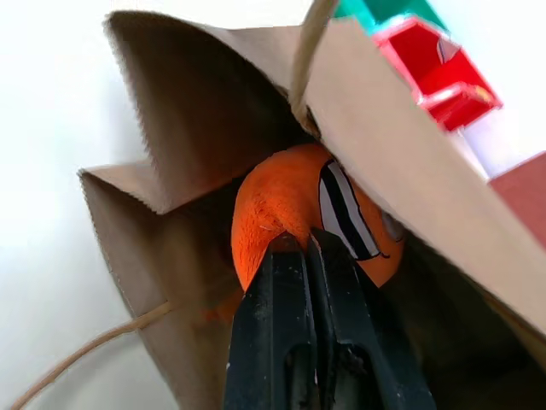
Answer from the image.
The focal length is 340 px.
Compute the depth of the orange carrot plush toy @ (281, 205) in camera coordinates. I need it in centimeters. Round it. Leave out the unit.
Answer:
10
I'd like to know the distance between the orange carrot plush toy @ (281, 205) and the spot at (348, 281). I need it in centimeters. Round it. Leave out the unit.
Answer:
4
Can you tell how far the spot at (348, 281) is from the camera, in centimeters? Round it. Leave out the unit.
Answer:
7
